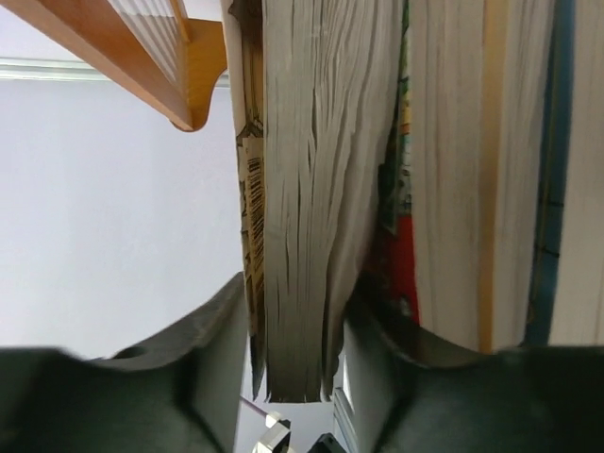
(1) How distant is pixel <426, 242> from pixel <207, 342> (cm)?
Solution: 5.4
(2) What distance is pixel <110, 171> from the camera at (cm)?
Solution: 72.2
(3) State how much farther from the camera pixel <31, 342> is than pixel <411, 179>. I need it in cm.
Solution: 68.0
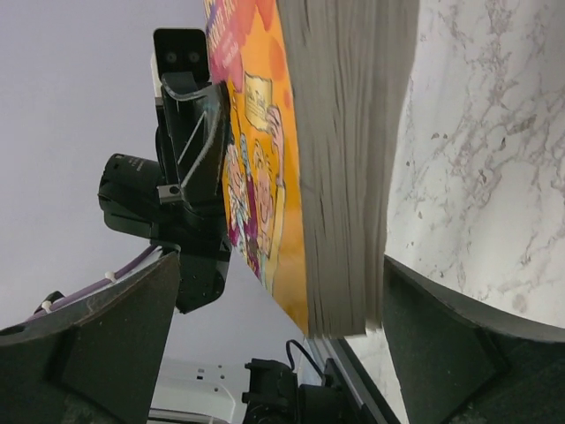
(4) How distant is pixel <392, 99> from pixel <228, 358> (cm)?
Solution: 81.8
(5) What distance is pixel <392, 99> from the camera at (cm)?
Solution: 8.5
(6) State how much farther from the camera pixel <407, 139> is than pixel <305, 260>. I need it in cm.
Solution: 37.0
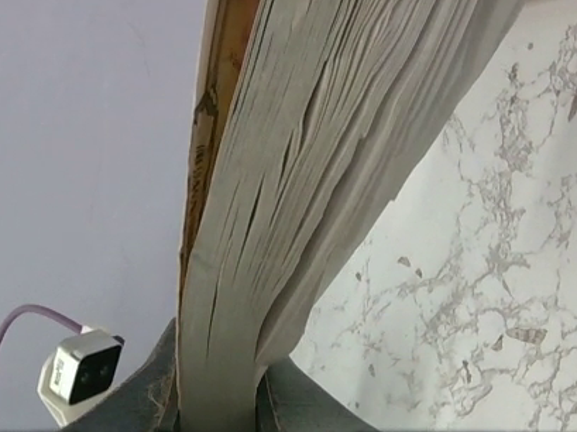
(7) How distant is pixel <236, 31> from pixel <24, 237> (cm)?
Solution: 70.2
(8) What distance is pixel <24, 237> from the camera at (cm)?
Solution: 69.5
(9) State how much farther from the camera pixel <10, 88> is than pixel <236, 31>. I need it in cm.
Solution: 57.4
